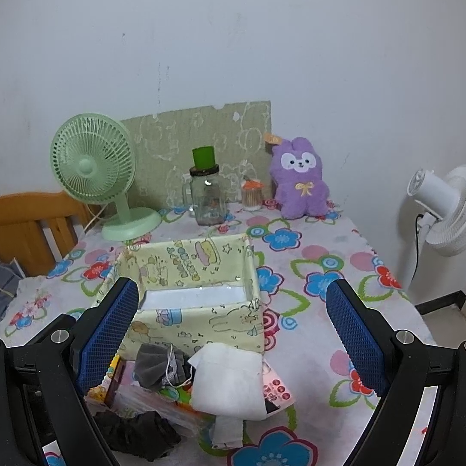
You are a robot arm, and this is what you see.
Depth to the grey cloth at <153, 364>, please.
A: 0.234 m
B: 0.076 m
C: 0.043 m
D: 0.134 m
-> A
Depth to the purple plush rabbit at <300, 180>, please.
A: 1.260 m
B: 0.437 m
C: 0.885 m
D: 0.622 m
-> D
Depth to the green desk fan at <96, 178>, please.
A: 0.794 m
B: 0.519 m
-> B
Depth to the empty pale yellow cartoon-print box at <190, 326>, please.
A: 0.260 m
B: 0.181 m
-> A
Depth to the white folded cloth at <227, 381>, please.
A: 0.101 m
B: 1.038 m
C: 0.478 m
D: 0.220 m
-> D
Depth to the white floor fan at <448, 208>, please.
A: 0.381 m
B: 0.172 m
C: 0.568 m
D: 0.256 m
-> C
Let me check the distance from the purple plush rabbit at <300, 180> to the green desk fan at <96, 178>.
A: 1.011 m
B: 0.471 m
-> B
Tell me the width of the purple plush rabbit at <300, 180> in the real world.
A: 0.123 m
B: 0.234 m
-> A
